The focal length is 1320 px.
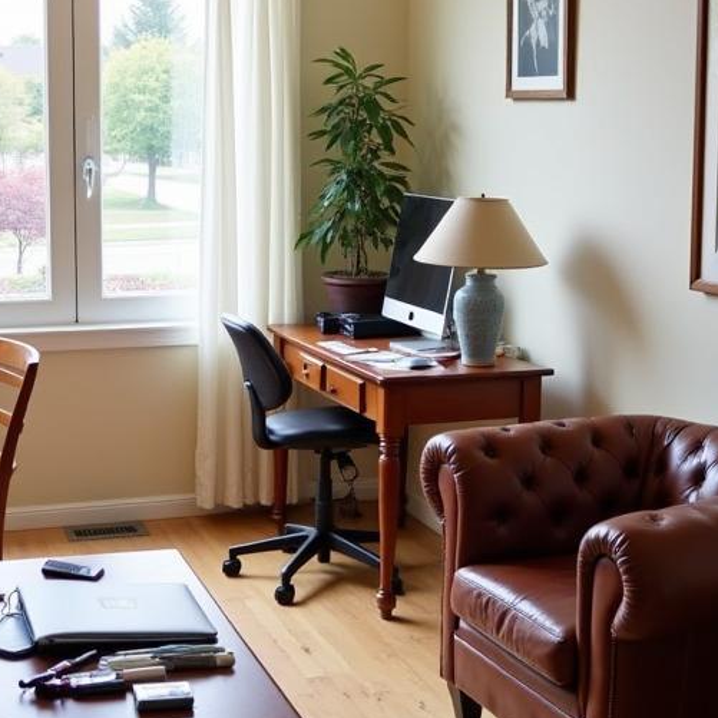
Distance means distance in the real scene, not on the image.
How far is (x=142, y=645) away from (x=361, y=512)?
132 inches

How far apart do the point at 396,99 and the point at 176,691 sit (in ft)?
12.0

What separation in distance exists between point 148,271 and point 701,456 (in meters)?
2.45

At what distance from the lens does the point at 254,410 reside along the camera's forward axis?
14.6ft

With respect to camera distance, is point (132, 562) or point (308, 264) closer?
point (132, 562)

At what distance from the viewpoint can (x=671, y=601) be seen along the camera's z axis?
8.47 ft

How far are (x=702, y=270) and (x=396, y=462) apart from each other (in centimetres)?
113

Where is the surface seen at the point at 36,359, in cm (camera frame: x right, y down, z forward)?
(-89, 0, 362)

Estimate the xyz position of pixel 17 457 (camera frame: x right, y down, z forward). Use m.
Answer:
(-1.26, 0.36, 4.84)

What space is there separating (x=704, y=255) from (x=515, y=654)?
115 cm

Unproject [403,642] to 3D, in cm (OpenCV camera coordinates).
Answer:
(13, 83, 395)

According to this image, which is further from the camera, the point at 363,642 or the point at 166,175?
the point at 166,175

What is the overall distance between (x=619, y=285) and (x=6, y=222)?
2.27m

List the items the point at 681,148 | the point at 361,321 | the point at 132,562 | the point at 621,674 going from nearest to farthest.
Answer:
the point at 132,562, the point at 621,674, the point at 681,148, the point at 361,321

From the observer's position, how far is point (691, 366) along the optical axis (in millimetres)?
3542

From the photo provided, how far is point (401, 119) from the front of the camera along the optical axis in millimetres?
4911

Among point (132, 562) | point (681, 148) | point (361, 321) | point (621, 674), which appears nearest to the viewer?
point (132, 562)

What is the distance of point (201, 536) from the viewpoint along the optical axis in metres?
4.86

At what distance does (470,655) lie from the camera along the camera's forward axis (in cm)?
321

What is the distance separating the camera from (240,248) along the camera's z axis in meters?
4.88

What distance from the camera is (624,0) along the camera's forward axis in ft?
12.2

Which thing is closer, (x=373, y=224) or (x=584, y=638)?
(x=584, y=638)

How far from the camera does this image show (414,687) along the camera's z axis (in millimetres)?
3634
